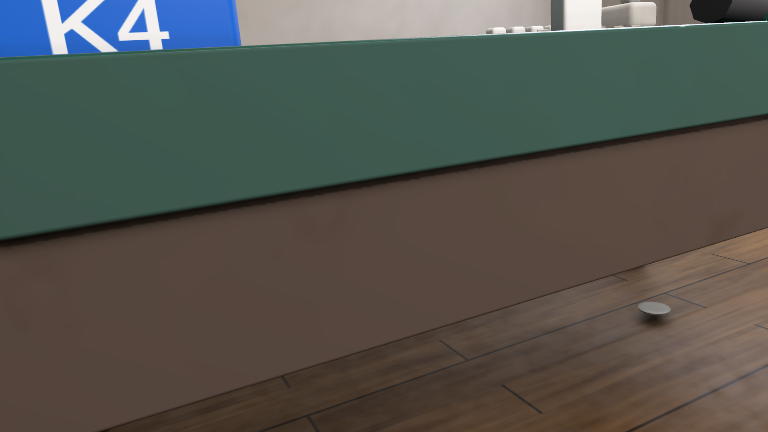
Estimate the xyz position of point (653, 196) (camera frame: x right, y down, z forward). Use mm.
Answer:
(138, -10, 283)

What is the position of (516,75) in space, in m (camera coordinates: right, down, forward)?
(0.054, -0.057, 0.224)

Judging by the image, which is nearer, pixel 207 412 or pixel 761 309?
pixel 207 412

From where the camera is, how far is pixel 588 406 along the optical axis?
1218 millimetres

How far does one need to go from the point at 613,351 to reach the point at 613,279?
1.722 ft

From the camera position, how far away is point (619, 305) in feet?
5.588

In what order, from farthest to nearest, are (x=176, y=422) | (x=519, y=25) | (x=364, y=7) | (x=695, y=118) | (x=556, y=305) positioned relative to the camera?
(x=519, y=25), (x=364, y=7), (x=556, y=305), (x=176, y=422), (x=695, y=118)

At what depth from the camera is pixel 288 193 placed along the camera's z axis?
0.192 metres

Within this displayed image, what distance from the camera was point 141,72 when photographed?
16.4 centimetres

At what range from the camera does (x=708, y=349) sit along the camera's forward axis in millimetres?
1412

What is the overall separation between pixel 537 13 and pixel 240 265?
3.712 m

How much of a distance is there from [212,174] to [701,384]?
1.398 metres

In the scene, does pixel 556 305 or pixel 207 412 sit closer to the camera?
pixel 207 412

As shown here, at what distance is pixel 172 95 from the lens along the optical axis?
0.169 m

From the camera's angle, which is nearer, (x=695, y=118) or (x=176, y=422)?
(x=695, y=118)

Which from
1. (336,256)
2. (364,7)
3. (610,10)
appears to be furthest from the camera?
(364,7)

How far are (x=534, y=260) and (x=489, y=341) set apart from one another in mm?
1349

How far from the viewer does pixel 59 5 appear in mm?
437

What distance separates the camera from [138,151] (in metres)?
0.167

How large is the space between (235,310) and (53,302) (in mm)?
56

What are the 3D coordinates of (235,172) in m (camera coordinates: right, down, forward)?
(-0.049, -0.014, 0.181)

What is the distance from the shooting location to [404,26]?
10.246 feet

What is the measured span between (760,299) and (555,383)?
32.36 inches
